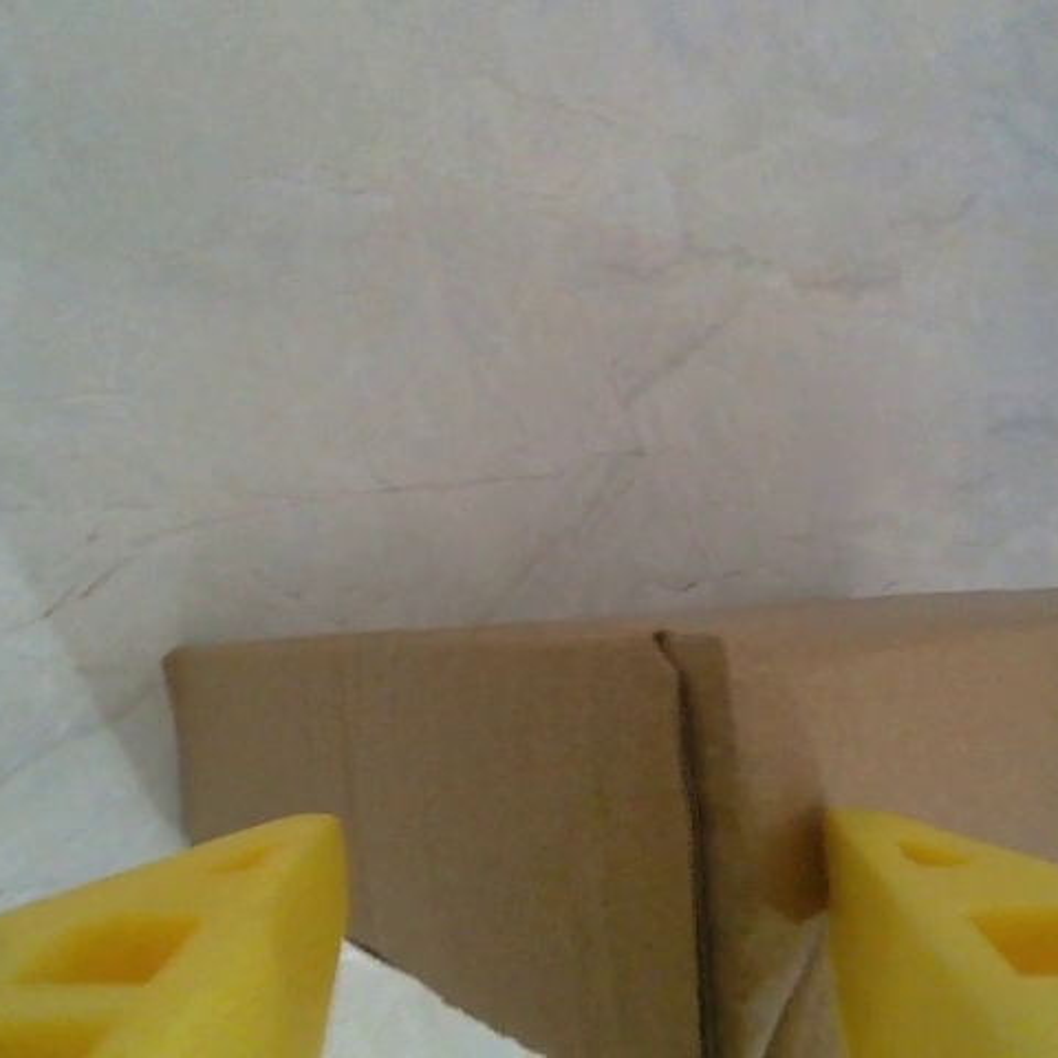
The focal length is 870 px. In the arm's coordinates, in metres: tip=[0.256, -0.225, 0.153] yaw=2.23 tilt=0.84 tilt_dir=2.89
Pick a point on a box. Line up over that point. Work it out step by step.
Box: at (494, 770)
Going straight down, the gripper lands at: (576, 859)
Offset right in the image: about -0.001 m
Offset up in the image: about 0.007 m
Image right, in the arm's axes = (cos(yaw), sin(yaw)) = (cos(2.23), sin(2.23)) = (-0.612, 0.790)
Image up, in the arm's axes = (-sin(yaw), cos(yaw)) = (-0.790, -0.612)
Move = offset right * image right + offset up * image up = -0.001 * (-0.612, 0.790) + 0.007 * (-0.790, -0.612) = (-0.005, -0.005) m
New position = tip + move = (0.256, -0.225) + (-0.005, -0.005) = (0.251, -0.230) m
Distance to move = sqrt((-0.005)^2 + (-0.005)^2) = 0.007 m
Lined up to begin with (within 0.02 m)? 0.007 < 0.02, so yes
